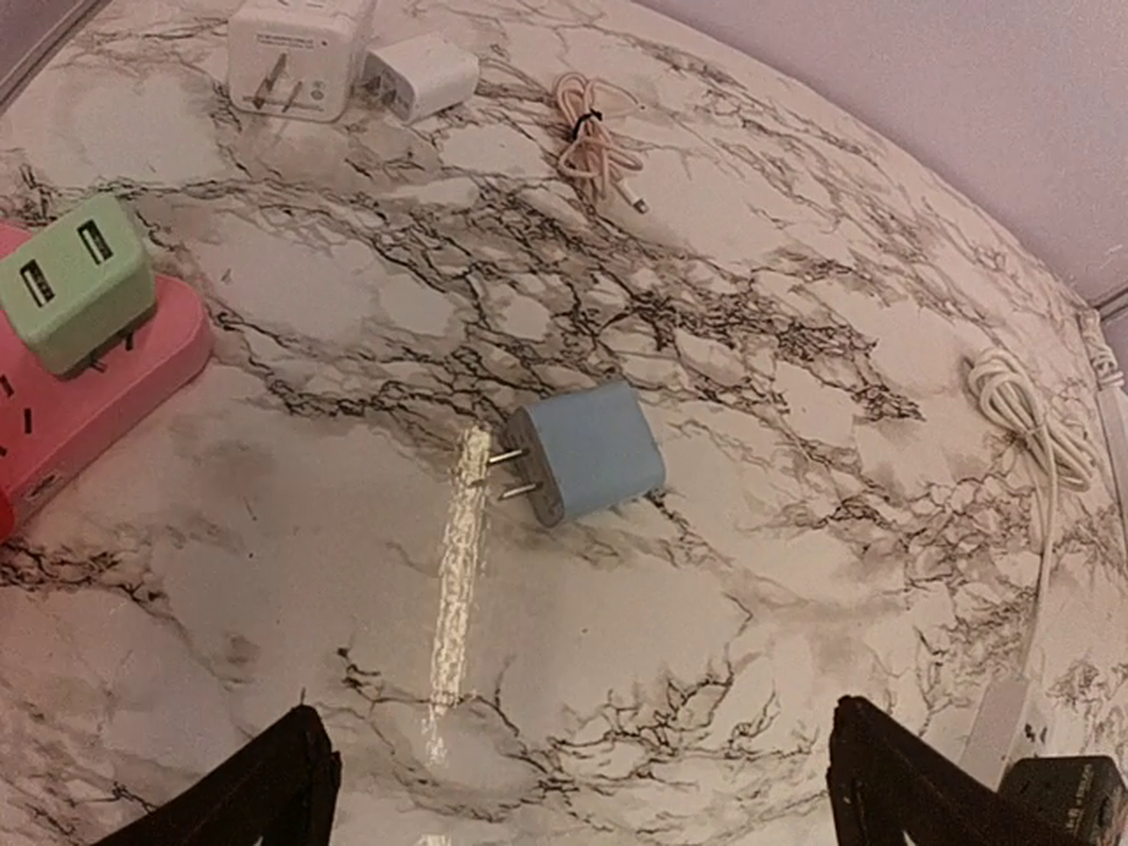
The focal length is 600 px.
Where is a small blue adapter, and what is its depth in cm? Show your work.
Location: (582, 448)
Opposite edges: (519, 473), (648, 428)
Span in the image = sqrt((648 - 519)**2 + (473 - 428)**2) = 137 px
True span ~ 4.9 cm
Distance from the camera = focal length * true span / span in the image = 600 * 4.9 / 137 = 21.5 cm
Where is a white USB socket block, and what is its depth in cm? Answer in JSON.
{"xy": [295, 51], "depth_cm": 19.5}
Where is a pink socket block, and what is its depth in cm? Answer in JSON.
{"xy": [57, 422], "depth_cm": 13.0}
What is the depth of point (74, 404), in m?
0.134
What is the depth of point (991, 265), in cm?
47.4
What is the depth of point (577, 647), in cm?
20.1
